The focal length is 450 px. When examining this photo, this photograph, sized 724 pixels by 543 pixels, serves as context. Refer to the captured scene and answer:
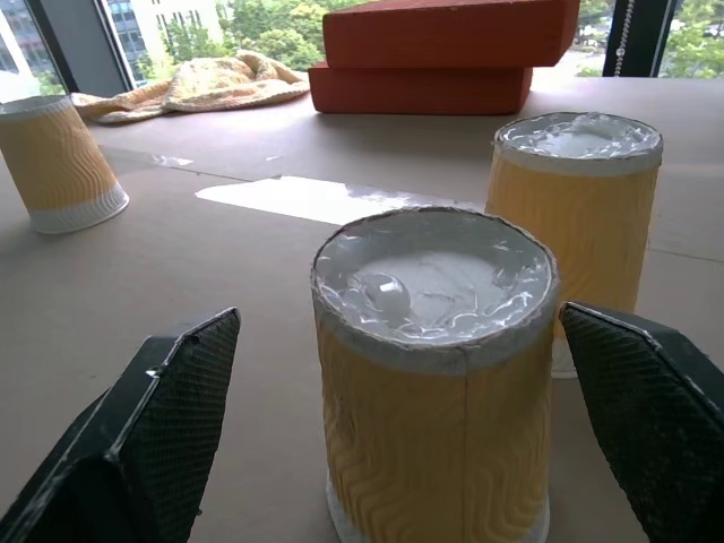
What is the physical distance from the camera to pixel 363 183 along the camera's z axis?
0.34 m

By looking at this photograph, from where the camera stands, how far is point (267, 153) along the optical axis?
426 millimetres

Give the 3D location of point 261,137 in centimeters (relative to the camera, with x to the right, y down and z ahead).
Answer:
(-9.9, -14.2, 47.2)

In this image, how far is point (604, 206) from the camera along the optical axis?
14.4cm

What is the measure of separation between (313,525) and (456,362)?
8.7 cm

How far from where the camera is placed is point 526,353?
8.0cm

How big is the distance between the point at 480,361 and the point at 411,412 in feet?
0.05

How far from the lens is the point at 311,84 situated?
500 millimetres

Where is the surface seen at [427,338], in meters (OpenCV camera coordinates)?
(0.012, 0.011, 0.077)

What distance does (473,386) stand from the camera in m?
0.08

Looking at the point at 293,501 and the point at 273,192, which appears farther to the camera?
the point at 273,192

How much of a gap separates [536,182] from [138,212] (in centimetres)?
29.8

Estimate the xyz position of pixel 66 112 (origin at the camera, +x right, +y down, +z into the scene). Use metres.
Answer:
(-0.201, -0.111, 0.307)

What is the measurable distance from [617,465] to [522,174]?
4.10 inches

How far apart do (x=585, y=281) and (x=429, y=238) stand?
0.08 meters

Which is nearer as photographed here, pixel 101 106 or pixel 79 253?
pixel 79 253

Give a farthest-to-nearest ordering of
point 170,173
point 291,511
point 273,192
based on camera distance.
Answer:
point 170,173 > point 273,192 > point 291,511

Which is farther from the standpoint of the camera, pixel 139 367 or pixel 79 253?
pixel 79 253

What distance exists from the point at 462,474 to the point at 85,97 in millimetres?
729

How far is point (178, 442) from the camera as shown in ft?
0.23

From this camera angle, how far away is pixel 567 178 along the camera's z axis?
5.69 inches

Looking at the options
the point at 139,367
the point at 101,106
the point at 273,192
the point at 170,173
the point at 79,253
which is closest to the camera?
the point at 139,367

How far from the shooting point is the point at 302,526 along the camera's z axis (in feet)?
0.43
